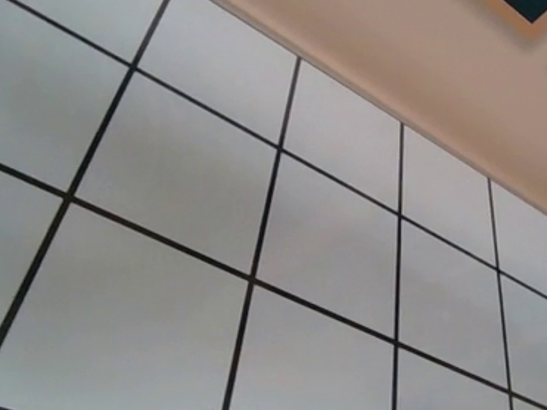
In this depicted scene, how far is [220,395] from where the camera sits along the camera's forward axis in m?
0.270

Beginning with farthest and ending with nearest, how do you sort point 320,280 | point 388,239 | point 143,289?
point 388,239 > point 320,280 > point 143,289

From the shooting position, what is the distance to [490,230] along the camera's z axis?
1.508 feet

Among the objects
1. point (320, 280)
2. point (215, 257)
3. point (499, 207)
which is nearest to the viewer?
point (215, 257)

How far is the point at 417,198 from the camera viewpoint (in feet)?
1.406

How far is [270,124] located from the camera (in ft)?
1.260

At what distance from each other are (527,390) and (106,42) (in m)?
0.352

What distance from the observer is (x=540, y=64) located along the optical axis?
17.57 inches

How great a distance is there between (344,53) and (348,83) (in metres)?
0.024

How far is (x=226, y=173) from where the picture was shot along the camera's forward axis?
0.343 metres

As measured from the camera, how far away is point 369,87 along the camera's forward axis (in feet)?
1.592

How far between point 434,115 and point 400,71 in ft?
0.175

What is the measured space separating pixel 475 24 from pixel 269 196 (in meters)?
0.219

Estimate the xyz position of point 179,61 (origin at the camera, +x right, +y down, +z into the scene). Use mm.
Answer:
(-57, -88, 371)

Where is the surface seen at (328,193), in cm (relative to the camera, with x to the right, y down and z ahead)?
(3.6, -0.7, 38.0)

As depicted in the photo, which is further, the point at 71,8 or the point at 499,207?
the point at 499,207

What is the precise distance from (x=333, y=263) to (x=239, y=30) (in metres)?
0.182

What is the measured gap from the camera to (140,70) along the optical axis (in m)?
0.350

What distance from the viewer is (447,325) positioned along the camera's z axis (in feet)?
1.232

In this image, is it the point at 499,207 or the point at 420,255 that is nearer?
the point at 420,255

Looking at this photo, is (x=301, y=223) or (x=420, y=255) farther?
(x=420, y=255)

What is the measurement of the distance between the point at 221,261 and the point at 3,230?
0.103 m

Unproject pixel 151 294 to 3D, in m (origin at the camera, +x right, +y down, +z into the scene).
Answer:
(-0.057, 0.042, 0.279)
